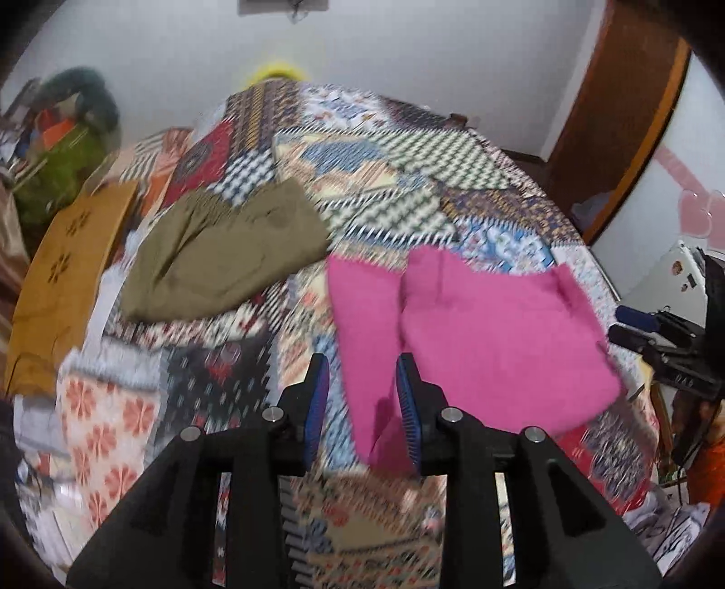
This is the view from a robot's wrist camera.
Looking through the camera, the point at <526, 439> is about 6 centimetres away.
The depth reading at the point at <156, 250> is 25 centimetres.
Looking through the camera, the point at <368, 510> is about 13 centimetres away.
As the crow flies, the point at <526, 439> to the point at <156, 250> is 35 centimetres.
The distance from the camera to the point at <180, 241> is 27 centimetres.
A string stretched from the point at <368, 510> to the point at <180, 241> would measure 32 centimetres.
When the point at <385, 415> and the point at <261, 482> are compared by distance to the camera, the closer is the point at <261, 482>.
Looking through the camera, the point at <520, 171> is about 50 centimetres away.
